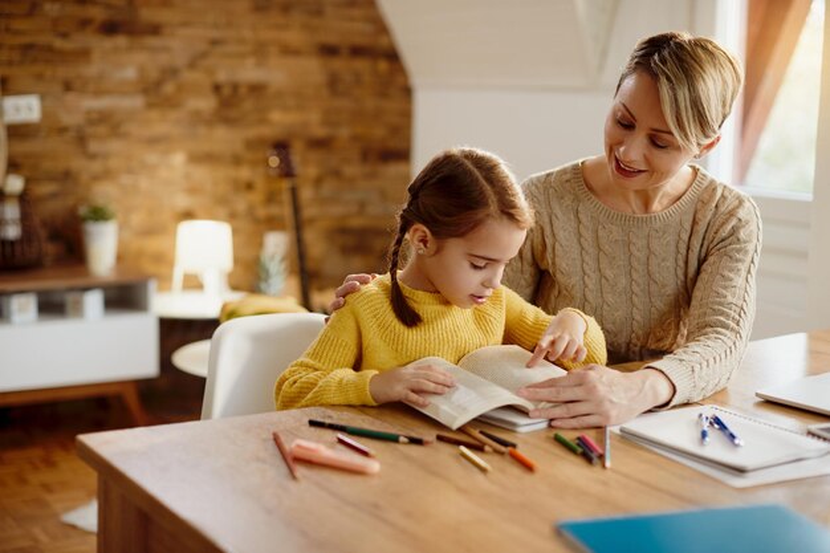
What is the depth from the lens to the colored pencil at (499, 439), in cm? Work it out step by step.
Opposite edges: (479, 432), (517, 447)
Actual size across the line of sight ≈ 5.3 cm
Size in pixels = √((517 - 479)² + (447 - 432)²) = 41 px
Focal length ≈ 1150 px
Distance = focal length × actual size / size in pixels = 1150 × 5.3 / 41 = 148.7 cm
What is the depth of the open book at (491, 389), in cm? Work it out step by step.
Opposite edges: (415, 365), (565, 371)
Actual size across the line of sight ≈ 20.9 cm
Size in pixels = √((565 - 415)² + (371 - 365)²) = 150 px
Distance = focal length × actual size / size in pixels = 1150 × 20.9 / 150 = 160.2 cm
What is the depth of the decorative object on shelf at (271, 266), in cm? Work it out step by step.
Opposite edges: (275, 230), (271, 295)
Actual size across the line of sight ≈ 25.3 cm
Size in pixels = √((275 - 271)² + (295 - 230)²) = 65 px
Distance = focal length × actual size / size in pixels = 1150 × 25.3 / 65 = 447.6 cm
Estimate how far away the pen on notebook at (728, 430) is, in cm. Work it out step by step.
Opposite edges: (711, 415), (741, 446)
Actual size across the line of sight ≈ 5.8 cm
Size in pixels = √((741 - 711)² + (446 - 415)²) = 43 px
Distance = focal length × actual size / size in pixels = 1150 × 5.8 / 43 = 155.1 cm
